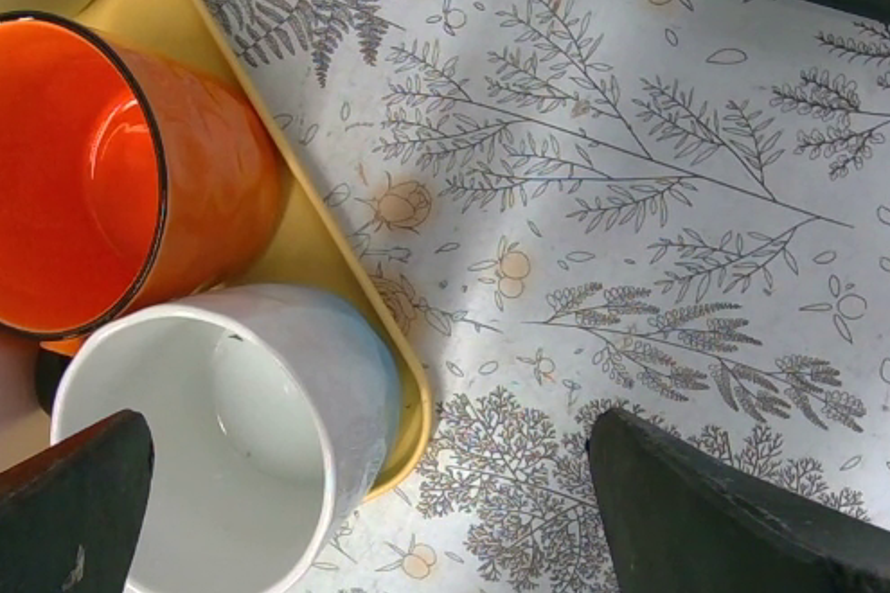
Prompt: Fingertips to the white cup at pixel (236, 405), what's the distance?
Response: That's about 157 mm.

